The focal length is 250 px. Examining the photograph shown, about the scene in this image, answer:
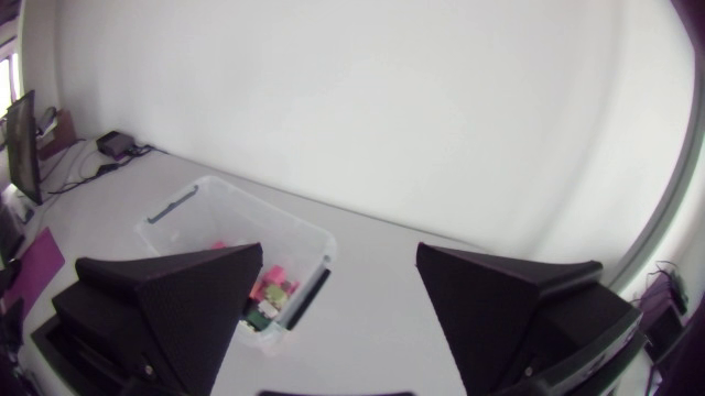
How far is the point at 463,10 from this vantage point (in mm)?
357

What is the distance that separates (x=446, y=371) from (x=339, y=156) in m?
0.53

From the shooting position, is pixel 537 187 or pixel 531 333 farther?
pixel 537 187

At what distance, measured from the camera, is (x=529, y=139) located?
446 mm

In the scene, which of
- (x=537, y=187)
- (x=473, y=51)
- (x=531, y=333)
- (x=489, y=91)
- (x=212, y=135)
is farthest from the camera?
(x=212, y=135)

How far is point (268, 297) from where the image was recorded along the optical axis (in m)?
0.39

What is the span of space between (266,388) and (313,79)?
0.61 meters

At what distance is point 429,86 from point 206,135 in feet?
2.13

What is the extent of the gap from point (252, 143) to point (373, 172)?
1.122ft

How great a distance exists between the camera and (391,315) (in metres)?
0.43

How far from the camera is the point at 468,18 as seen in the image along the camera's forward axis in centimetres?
36.2

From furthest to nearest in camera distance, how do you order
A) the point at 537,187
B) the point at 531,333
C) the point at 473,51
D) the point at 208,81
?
the point at 208,81
the point at 537,187
the point at 473,51
the point at 531,333

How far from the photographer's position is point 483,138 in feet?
1.59

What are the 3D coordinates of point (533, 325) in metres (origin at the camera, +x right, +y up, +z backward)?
(0.042, -0.031, -0.036)

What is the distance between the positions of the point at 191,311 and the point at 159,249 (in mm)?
403

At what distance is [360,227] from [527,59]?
56.1 cm

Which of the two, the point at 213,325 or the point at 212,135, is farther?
the point at 212,135

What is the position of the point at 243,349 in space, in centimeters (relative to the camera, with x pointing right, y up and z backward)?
(-16.6, -27.7, -33.2)

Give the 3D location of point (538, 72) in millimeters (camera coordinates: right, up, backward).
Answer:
(409, 238, -365)

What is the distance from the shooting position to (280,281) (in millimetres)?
417

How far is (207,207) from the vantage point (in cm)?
43.3

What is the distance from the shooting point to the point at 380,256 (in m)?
0.55
